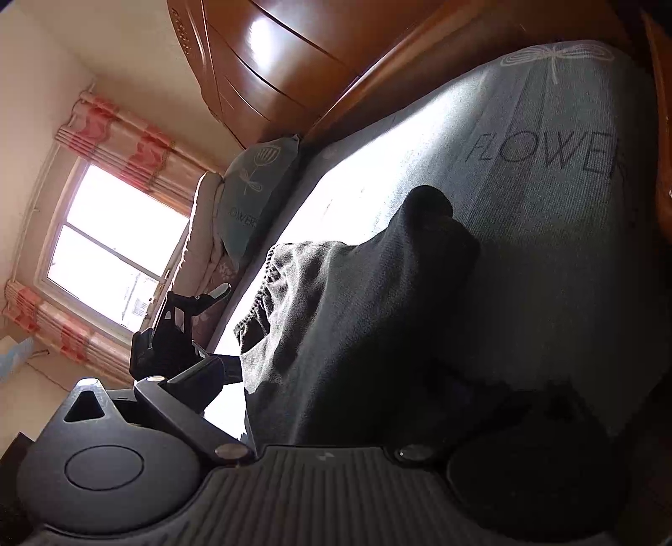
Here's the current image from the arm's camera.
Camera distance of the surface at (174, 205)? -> It's about 223.9 cm away.
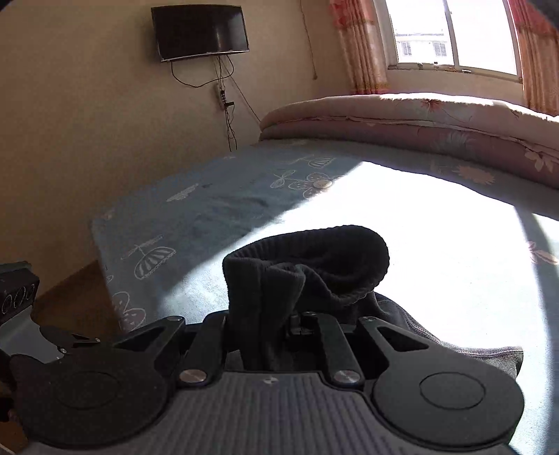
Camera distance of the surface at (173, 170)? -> It's about 162.8 cm away.
